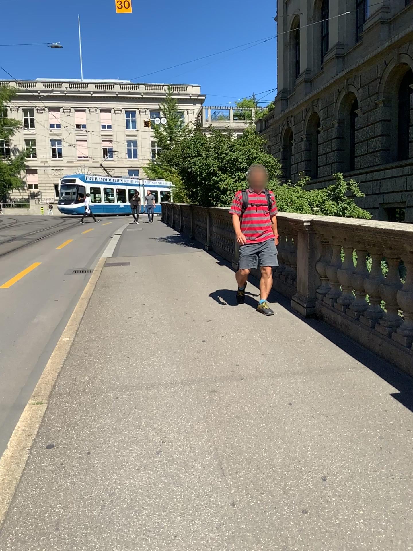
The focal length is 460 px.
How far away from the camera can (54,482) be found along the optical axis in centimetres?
225

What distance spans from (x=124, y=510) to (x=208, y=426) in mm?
805

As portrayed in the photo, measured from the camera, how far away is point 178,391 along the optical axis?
322 centimetres

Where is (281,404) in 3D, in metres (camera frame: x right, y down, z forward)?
(0.48, 0.84, 2.95)

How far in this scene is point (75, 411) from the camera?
9.71 feet

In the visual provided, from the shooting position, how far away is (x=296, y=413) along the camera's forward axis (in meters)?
2.83

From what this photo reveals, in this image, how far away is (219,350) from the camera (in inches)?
158

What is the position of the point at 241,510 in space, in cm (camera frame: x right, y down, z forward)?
(15, 103, 200)

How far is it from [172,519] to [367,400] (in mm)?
1553

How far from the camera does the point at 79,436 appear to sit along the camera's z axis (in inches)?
104

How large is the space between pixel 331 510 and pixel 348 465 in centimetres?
36

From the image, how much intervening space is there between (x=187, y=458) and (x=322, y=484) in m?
0.69

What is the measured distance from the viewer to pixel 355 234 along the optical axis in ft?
13.1

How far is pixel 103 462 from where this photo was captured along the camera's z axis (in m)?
2.38

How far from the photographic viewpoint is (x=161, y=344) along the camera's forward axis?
4.18m

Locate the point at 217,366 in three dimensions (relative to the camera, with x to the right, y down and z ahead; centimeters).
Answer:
(8, 74, 368)

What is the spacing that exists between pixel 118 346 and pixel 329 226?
2.23 meters
